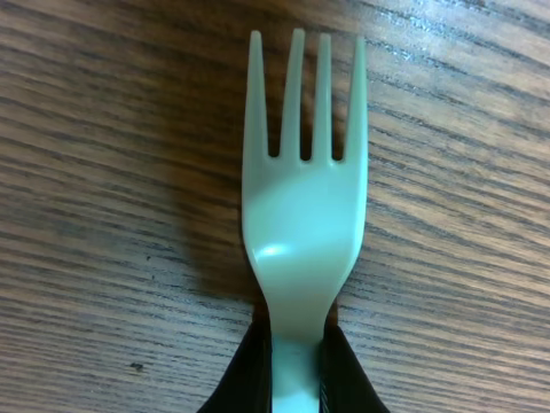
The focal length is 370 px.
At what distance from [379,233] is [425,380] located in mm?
49

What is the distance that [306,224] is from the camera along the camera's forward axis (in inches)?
3.05

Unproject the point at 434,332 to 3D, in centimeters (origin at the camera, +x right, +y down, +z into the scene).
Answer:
(4.1, 3.3, 9.3)

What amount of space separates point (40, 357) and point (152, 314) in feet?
0.12

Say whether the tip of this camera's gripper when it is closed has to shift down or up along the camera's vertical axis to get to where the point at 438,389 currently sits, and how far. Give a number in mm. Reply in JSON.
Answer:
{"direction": "down", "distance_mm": 18}

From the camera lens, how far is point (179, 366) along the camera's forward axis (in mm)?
102

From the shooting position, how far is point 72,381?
10.6cm

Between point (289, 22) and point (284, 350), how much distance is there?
2.79 inches

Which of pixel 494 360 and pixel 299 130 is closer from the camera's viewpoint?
pixel 299 130

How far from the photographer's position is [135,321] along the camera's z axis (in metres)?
0.10

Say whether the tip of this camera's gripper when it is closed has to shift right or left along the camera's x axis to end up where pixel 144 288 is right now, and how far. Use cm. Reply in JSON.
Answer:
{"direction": "left", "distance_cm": 3.7}

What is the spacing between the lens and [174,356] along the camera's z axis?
101 millimetres

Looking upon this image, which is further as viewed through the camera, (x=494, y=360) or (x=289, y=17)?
(x=494, y=360)

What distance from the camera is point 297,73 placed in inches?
2.69

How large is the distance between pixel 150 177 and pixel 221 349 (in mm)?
49

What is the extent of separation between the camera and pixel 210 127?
2.98 inches

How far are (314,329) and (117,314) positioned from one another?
0.162 ft

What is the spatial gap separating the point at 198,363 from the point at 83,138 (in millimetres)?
63

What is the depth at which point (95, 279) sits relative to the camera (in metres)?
0.09

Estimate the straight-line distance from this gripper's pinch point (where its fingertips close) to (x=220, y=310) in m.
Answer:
0.02

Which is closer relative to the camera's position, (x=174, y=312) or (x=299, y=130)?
(x=299, y=130)

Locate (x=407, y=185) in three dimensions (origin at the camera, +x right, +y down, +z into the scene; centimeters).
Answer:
(2.8, -0.5, 7.8)

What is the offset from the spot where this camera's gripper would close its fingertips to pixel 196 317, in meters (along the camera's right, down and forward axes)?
(-0.025, -0.006, 0.000)

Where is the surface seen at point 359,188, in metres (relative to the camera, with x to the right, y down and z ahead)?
(0.017, -0.004, 0.076)

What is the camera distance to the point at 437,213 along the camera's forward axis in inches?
3.16
